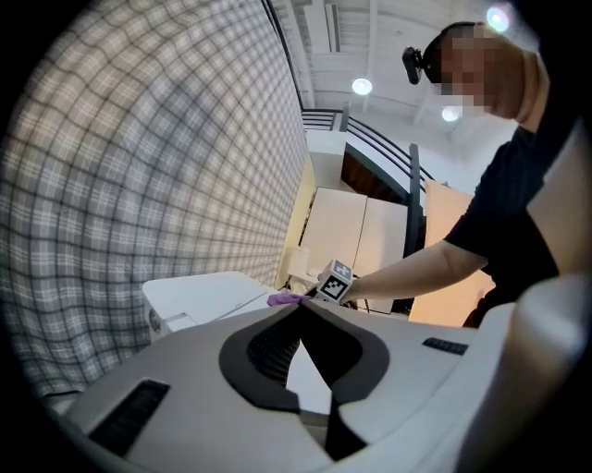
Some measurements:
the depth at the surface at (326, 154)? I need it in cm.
~240.1 cm.

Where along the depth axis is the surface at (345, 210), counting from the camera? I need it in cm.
~218.3 cm.

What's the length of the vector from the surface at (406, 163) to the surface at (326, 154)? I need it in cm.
~160.1 cm.

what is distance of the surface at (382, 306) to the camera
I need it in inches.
~68.4 in.

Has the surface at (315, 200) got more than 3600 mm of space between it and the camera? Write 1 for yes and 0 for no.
0

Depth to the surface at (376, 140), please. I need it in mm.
~2301 mm.

